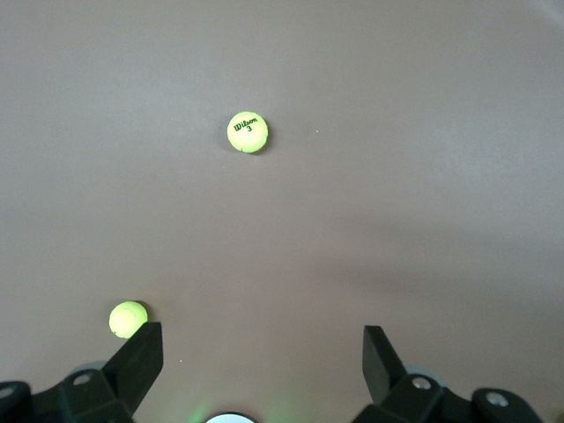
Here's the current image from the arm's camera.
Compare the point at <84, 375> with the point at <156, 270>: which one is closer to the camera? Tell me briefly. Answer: The point at <84, 375> is in front.
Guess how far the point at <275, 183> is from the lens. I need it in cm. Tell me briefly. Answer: Somewhere near 64.0 cm.
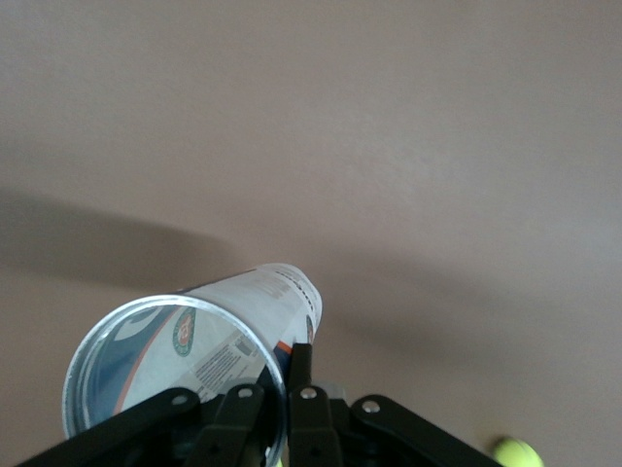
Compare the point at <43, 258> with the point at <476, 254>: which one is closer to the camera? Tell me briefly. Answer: The point at <43, 258> is in front.
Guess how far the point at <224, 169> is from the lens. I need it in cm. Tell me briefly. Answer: Somewhere near 43.4 cm.
